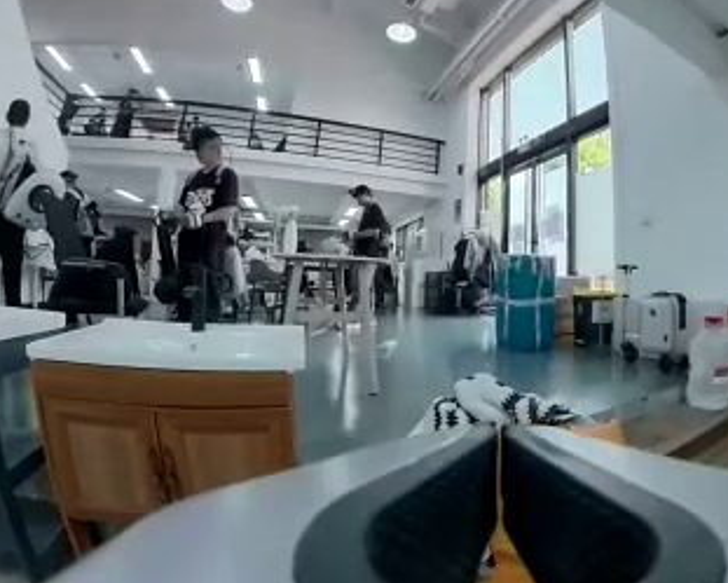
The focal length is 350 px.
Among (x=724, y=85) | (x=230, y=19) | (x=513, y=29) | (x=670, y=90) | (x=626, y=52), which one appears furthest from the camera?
(x=230, y=19)

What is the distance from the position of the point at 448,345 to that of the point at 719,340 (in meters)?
2.42

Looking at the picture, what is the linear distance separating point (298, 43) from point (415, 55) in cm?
229.6

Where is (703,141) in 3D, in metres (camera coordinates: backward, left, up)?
(-1.782, -2.626, 1.202)

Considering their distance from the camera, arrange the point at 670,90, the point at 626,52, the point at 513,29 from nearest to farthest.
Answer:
the point at 670,90
the point at 626,52
the point at 513,29

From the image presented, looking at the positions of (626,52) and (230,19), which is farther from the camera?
(230,19)

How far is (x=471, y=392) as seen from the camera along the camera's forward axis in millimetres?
1095

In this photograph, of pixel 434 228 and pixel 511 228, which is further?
pixel 434 228

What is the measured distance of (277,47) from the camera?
19.764ft

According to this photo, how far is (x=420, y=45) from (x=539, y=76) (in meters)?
2.85

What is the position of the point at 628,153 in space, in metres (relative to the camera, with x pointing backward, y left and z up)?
(-2.612, -2.502, 1.361)

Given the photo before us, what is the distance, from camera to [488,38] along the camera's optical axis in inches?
189.52

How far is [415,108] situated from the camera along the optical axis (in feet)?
21.64

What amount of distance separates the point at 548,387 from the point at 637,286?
1695 mm

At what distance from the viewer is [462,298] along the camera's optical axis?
615.2 cm

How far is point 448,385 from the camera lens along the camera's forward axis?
2.19m

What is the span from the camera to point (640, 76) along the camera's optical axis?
7.620ft

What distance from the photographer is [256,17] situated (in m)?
5.80

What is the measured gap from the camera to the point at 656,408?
150.4 cm

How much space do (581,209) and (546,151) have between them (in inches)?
45.92

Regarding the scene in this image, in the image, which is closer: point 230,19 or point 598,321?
point 598,321

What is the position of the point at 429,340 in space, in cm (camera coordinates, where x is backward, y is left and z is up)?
(-371.4, -66.5, -52.5)

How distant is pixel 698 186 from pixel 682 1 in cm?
150.1
